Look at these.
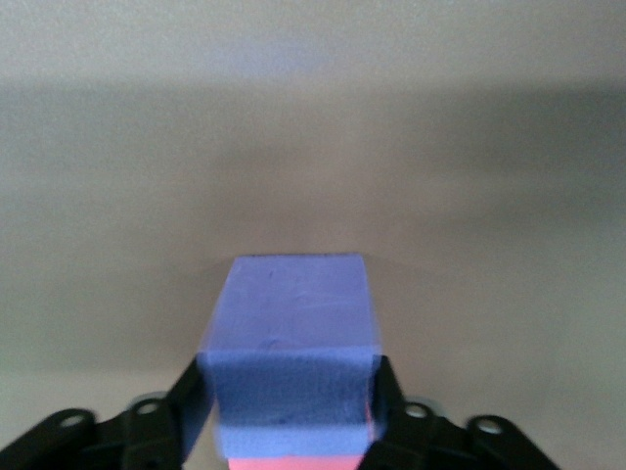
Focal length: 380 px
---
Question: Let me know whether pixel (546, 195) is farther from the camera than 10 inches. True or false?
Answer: False.

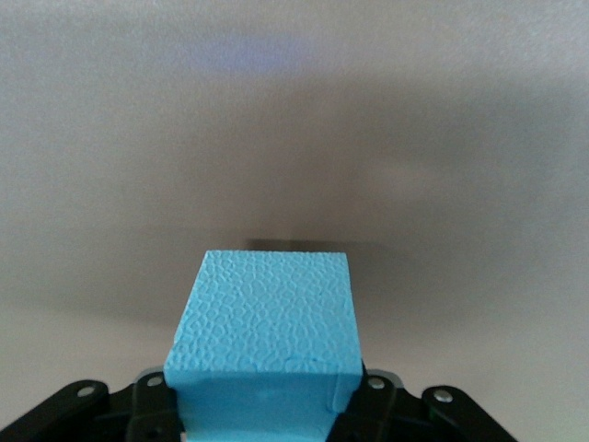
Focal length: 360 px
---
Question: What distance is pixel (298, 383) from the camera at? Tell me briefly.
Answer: Approximately 4.0 inches.

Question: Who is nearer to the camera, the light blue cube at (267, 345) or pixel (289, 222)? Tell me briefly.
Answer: Going with the light blue cube at (267, 345).

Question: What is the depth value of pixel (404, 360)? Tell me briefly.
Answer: Roughly 8.1 inches.

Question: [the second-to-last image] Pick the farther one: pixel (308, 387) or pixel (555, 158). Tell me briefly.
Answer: Pixel (555, 158), I'd say.

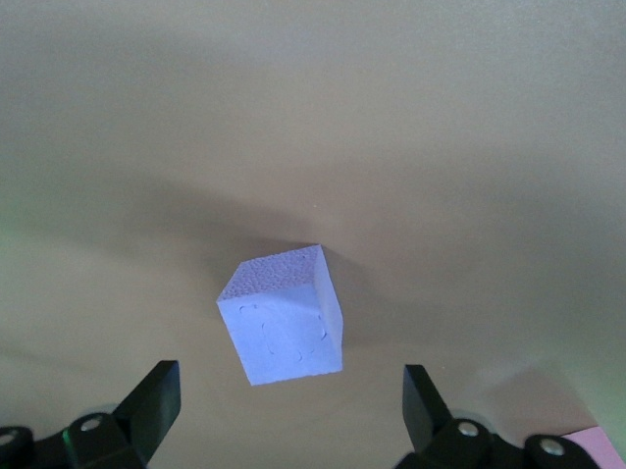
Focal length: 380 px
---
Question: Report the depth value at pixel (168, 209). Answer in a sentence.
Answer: I'd say 10.2 inches.

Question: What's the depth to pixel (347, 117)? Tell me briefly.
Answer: Roughly 8.6 inches.

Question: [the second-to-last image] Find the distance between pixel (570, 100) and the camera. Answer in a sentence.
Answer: The depth is 5.3 inches.

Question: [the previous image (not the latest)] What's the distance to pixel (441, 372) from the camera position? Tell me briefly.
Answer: 8.3 inches.

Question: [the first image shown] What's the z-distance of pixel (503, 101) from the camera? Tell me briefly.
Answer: Somewhere near 5.6 inches.

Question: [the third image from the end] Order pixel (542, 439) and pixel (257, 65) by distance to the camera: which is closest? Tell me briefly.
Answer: Pixel (257, 65), I think.

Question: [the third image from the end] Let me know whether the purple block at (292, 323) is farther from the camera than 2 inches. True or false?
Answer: True.

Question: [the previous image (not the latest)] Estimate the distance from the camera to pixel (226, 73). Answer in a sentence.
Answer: I'd estimate 5.2 inches.

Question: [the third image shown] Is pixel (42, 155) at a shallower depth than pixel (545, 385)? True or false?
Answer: True.

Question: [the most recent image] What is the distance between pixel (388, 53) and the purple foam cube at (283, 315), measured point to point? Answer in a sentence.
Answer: They're about 6.1 inches apart.

